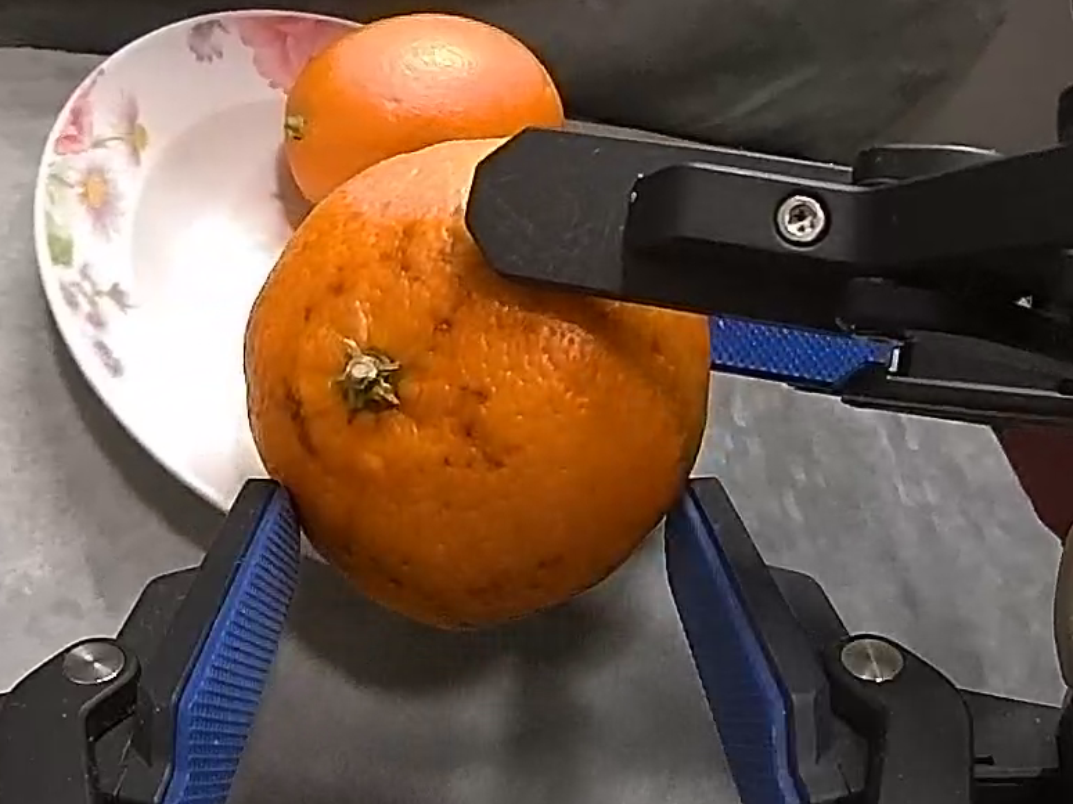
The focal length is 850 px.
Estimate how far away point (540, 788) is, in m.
0.162
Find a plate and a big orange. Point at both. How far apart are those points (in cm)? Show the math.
Plate: at (165, 204), depth ≈ 20.2 cm
Big orange: at (472, 442), depth ≈ 10.2 cm
Difference in the image plane ≈ 8.7 cm
Depth difference = 20.2 − 10.2 = 10.0 cm
Distance = √(difference in the image plane² + depth difference²) = √(8.7² + 10.0²) = 13.3 cm
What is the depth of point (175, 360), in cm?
17.3
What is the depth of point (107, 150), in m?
0.188
